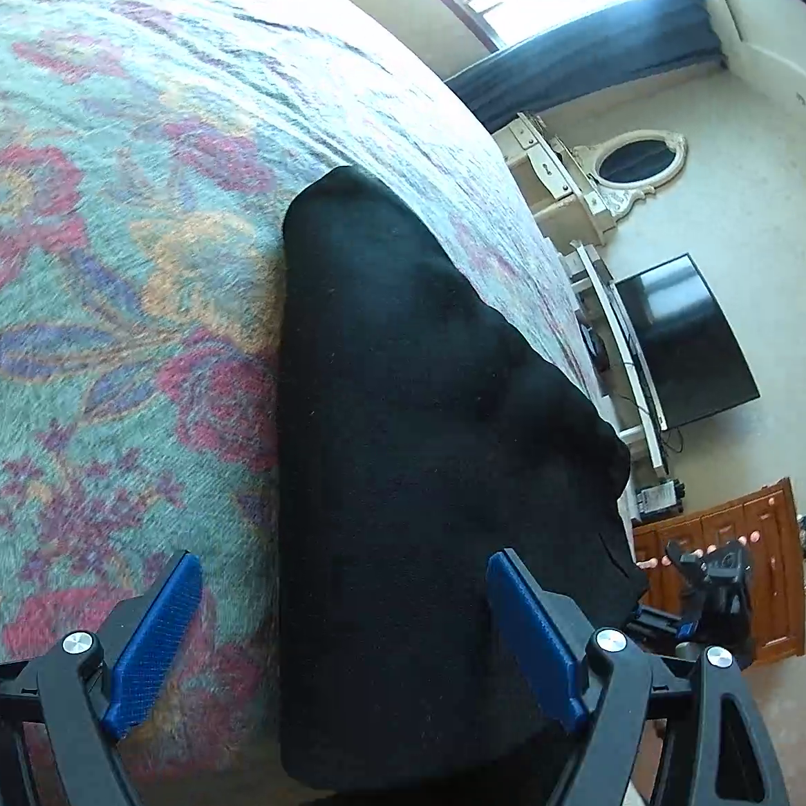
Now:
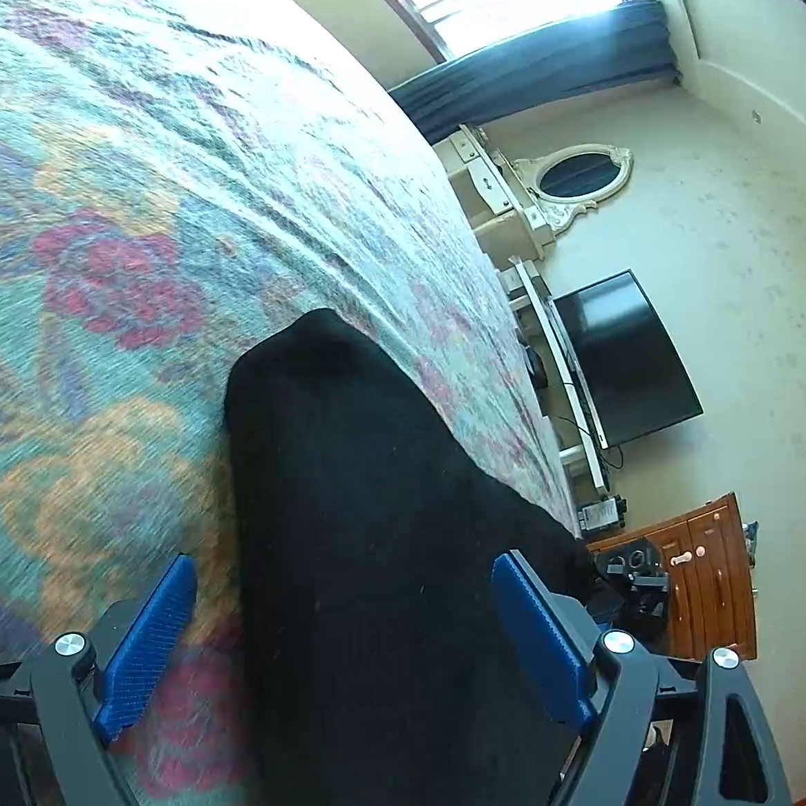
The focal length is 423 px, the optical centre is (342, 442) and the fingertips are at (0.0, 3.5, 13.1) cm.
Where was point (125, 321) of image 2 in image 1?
[221, 176]
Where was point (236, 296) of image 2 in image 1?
[297, 180]
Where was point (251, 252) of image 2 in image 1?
[308, 159]
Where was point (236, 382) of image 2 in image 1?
[293, 218]
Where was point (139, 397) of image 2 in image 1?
[229, 213]
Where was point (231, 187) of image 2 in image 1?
[294, 123]
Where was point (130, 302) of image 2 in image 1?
[225, 167]
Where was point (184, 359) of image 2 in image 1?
[259, 203]
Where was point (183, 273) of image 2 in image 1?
[260, 160]
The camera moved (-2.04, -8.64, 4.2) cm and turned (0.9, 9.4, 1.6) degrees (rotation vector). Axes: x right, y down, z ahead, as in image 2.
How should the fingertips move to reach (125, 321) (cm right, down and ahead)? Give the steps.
Same point in image 1: (221, 176)
Lens distortion: too large to triangulate
Depth by eye ≈ 11.6 cm
Right of the camera ≈ -6.8 cm
Down from the camera ≈ -3.8 cm
Offset = (right, down, depth) - fingertips = (-6.8, -3.8, 11.6) - (0.0, 3.5, 13.1) = (-6.8, -7.3, -1.5) cm
Is that point where the fingertips would close? no
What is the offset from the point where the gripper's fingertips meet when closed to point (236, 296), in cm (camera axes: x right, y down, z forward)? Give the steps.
Same point in image 1: (297, 180)
Lens distortion: too large to triangulate
Depth by eye ≈ 16.5 cm
Right of the camera ≈ -4.4 cm
Down from the camera ≈ -6.1 cm
Offset = (right, down, depth) - fingertips = (-4.4, -6.1, 16.5) - (0.0, 3.5, 13.1) = (-4.4, -9.6, 3.4) cm
Is that point where the fingertips would close? no
